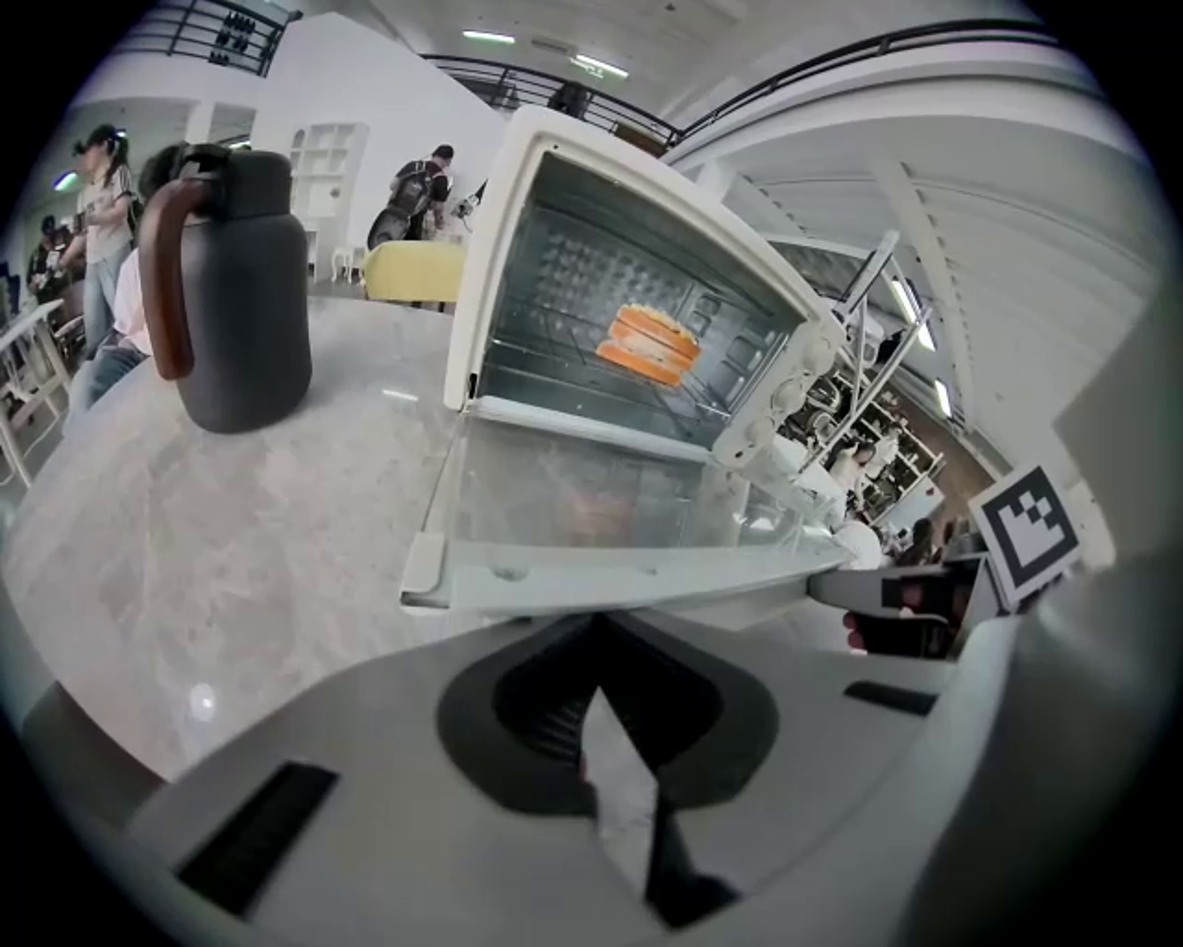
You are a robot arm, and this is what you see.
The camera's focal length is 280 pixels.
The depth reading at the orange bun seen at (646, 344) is 293 millimetres.
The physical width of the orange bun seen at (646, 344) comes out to 73 millimetres.
